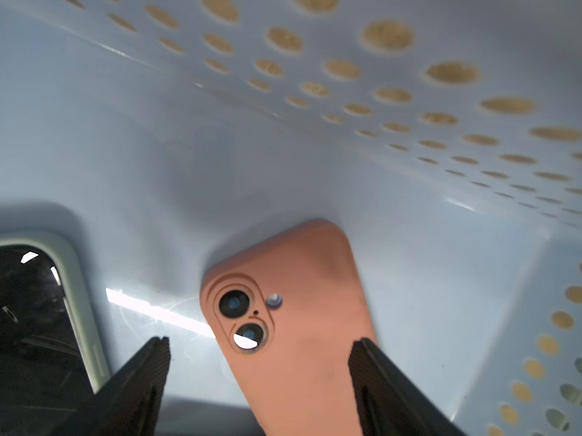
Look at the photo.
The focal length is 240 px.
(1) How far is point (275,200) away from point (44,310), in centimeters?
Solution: Measured in 3D, the distance from point (275,200) to point (44,310) is 10.1 centimeters.
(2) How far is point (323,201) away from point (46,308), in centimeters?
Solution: Measured in 3D, the distance from point (323,201) to point (46,308) is 12.1 centimeters.
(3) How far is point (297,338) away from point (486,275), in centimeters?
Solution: Measured in 3D, the distance from point (297,338) to point (486,275) is 11.5 centimeters.
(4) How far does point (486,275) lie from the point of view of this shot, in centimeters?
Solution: Point (486,275) appears at a camera distance of 15.3 centimeters.
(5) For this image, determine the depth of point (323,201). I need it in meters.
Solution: Looking through the camera, point (323,201) is about 0.115 meters away.
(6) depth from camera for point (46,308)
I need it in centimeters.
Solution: The range from the camera to point (46,308) is 8.5 centimeters.
